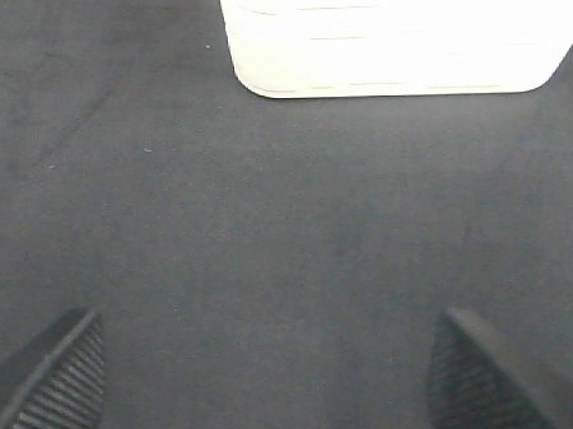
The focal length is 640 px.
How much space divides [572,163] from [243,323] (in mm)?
225

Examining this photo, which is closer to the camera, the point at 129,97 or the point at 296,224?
the point at 296,224

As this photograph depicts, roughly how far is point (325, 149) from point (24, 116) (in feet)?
0.654

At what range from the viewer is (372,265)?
0.362m

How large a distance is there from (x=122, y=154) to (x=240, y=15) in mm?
116

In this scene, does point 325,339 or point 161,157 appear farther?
point 161,157

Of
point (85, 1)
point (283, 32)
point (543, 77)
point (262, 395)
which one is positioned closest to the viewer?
point (262, 395)

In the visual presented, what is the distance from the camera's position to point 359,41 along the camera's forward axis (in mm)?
374

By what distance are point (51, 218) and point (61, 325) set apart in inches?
11.38

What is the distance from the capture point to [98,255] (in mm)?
364

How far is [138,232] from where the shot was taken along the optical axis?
0.371 meters

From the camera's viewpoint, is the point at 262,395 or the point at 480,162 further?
the point at 480,162

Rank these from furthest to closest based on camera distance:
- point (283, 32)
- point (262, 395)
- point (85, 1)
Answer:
point (85, 1) → point (283, 32) → point (262, 395)

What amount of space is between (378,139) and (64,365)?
13.07 inches

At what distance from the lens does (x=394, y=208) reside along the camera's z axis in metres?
0.381

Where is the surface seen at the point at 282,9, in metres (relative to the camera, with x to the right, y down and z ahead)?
(-0.002, -0.113, 0.348)

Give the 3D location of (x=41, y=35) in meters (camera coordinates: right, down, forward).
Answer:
(-0.177, -0.130, 0.454)

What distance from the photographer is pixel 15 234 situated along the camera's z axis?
37.0 centimetres

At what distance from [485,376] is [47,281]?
1.001 ft

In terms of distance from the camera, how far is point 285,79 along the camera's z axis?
404mm

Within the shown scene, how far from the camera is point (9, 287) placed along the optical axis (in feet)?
1.160

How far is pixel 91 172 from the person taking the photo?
0.393 m

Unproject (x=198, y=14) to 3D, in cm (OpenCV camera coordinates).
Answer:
(-6.6, -14.8, 46.6)
